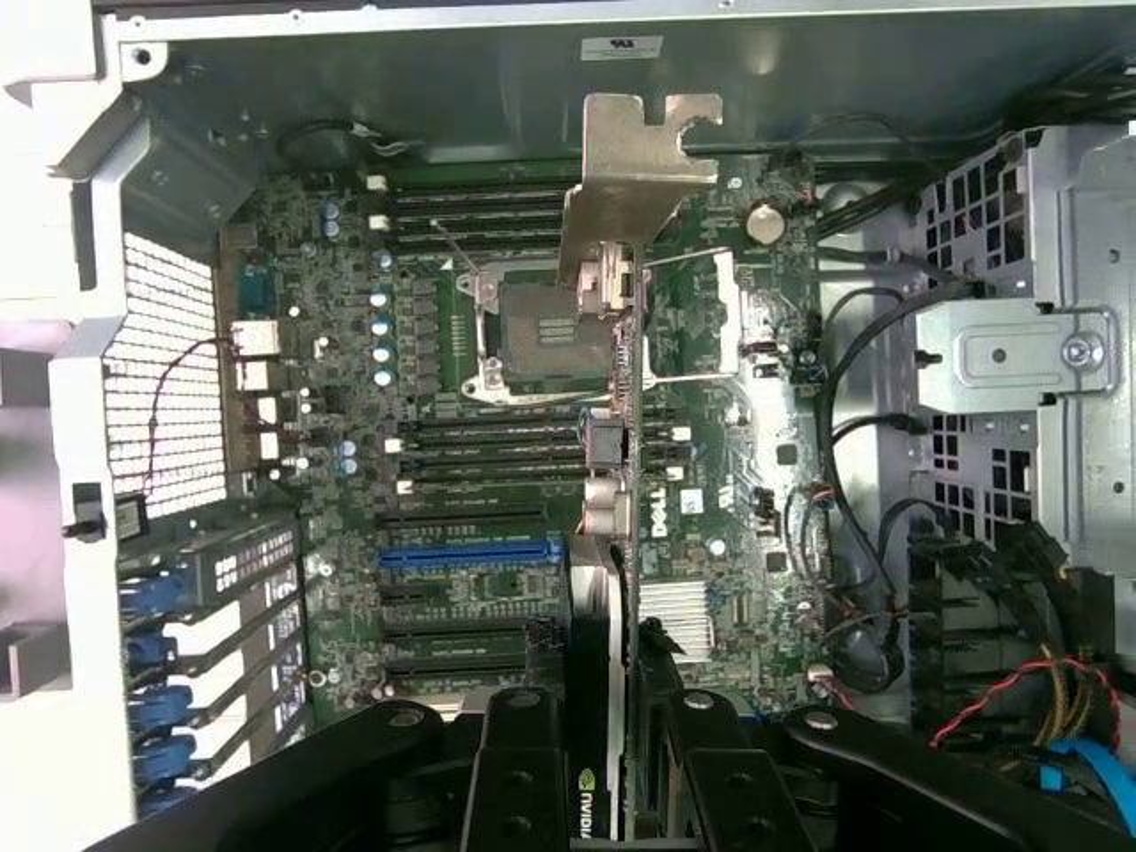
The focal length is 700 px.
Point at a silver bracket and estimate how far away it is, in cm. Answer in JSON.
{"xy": [1000, 355], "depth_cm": 29.6}
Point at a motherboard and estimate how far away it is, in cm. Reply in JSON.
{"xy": [428, 398], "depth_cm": 37.1}
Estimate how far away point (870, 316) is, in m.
0.382
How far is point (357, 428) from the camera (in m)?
0.371
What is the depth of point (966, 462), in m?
0.353
